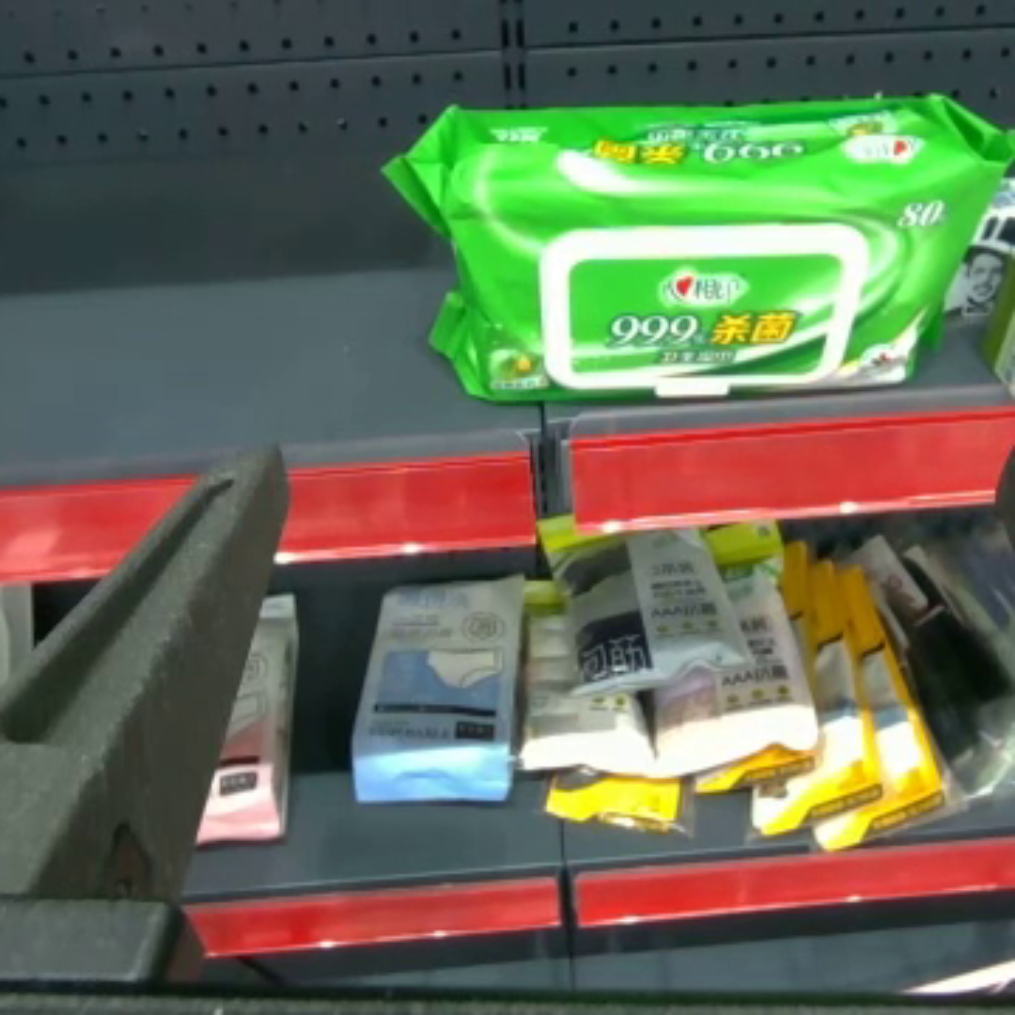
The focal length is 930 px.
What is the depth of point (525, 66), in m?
0.512
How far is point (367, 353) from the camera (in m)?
0.384
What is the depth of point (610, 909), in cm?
65.5
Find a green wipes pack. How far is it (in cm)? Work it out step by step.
Location: (711, 249)
Edge pixels: (457, 254), (964, 242)
Apparent size = sqrt((964 - 457)^2 + (254 - 242)^2) = 507 px
Real size: about 15.3 cm
Distance from the camera = focal length * real size / apparent size = 930 * 15.3 / 507 = 28.1 cm
